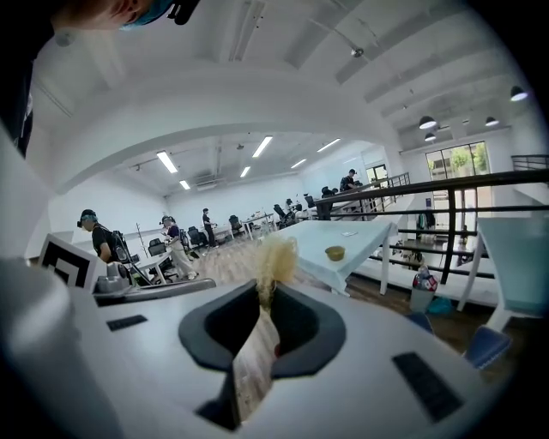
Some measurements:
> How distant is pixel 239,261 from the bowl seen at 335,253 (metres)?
about 2.80 m
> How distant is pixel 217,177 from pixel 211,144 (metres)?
about 2.43 m
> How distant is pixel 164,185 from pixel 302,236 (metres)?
about 6.12 m
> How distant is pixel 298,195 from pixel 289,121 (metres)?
about 5.29 m
